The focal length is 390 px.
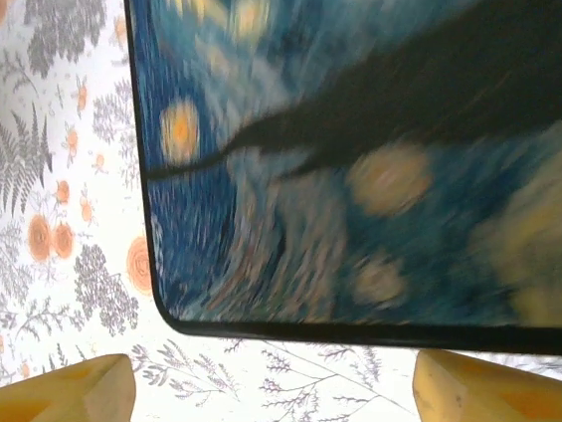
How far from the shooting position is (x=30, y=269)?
0.344 meters

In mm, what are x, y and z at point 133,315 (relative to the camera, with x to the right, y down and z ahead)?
(-101, 71, 261)

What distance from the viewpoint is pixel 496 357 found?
5.63 inches

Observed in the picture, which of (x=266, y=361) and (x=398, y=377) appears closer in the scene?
(x=398, y=377)

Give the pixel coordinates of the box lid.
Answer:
[346, 162]

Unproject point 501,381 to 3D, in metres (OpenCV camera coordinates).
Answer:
(0.042, 0.032, 0.073)

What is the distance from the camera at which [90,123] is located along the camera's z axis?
0.947 feet

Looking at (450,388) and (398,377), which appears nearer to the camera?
(450,388)

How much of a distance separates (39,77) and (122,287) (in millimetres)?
207

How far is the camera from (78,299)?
0.985 feet

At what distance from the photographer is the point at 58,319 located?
0.317 m

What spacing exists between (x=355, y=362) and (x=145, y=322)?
0.148 m

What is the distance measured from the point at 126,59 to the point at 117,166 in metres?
0.073

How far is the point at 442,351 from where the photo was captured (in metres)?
0.086

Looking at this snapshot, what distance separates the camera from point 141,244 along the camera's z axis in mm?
256

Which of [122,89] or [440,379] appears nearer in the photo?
[440,379]

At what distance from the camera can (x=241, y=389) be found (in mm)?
210
